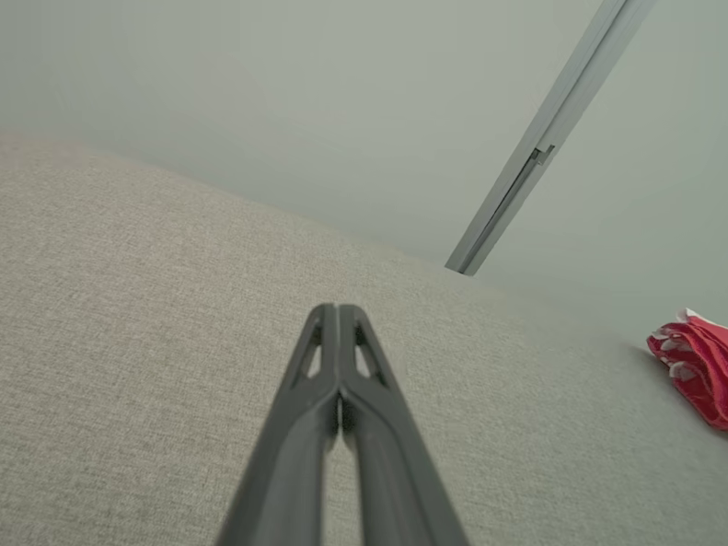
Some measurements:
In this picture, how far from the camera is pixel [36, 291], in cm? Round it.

Approximately 23 cm.

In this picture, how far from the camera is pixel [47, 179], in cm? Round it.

Approximately 33 cm.

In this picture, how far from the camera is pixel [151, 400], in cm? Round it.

Approximately 20 cm.

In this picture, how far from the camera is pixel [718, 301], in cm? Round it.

Approximately 90 cm.

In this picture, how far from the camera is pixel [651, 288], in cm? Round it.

Approximately 88 cm.

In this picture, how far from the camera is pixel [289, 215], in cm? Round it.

Approximately 45 cm.

